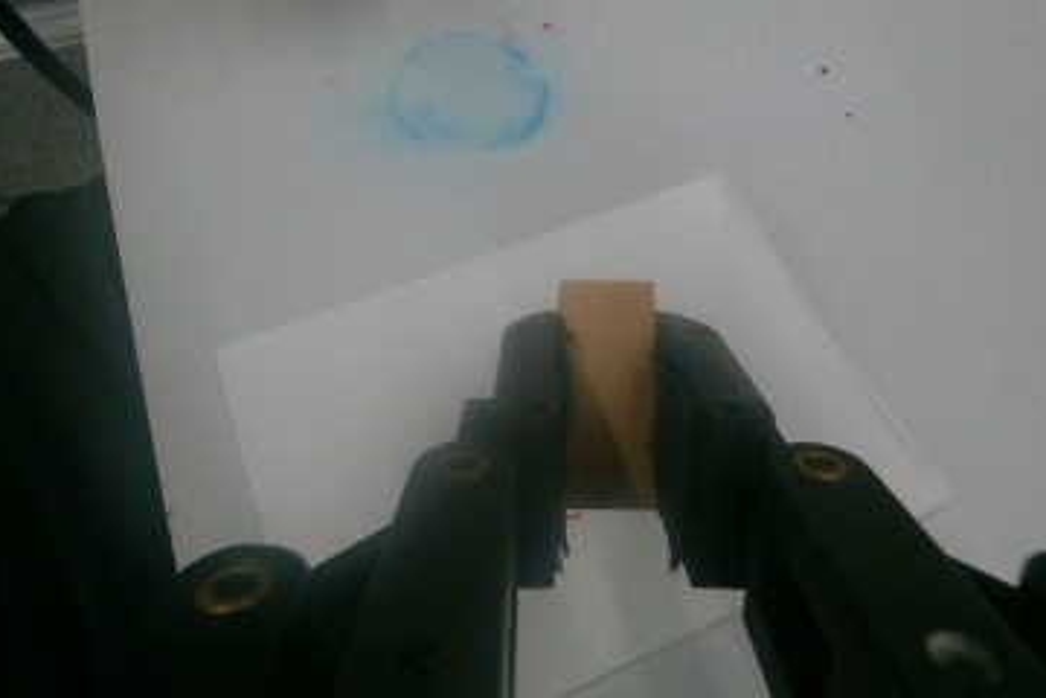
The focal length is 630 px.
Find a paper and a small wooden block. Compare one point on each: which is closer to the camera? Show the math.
Paper: at (353, 382), depth ~ 15.7 cm
Small wooden block: at (602, 306), depth ~ 10.7 cm
Compare the depths: 10.7 < 15.7
Closer to the camera: small wooden block
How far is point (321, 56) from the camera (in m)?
0.193
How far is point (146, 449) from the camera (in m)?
0.152
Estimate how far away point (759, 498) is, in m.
0.076
